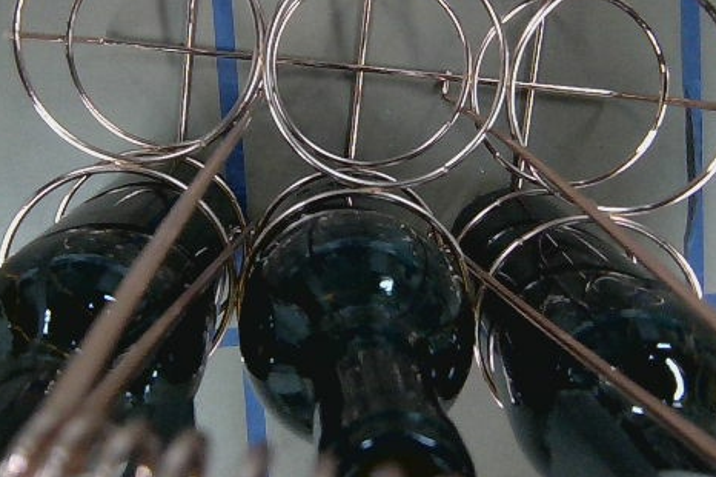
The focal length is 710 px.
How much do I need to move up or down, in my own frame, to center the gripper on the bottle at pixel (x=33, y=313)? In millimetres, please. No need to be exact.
14 mm up

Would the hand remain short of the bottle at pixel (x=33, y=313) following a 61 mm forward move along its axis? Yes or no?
No

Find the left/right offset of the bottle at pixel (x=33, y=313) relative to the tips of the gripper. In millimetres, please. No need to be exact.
89 mm to the left

